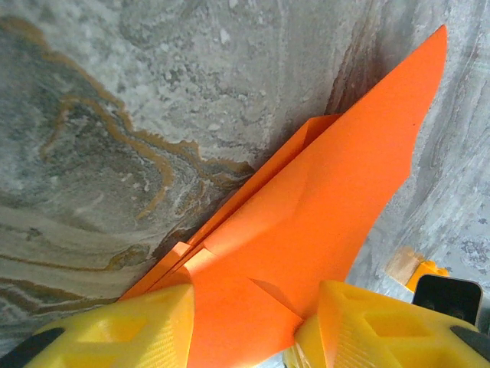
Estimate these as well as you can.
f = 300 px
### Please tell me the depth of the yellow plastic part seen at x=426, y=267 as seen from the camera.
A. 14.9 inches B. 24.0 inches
A.

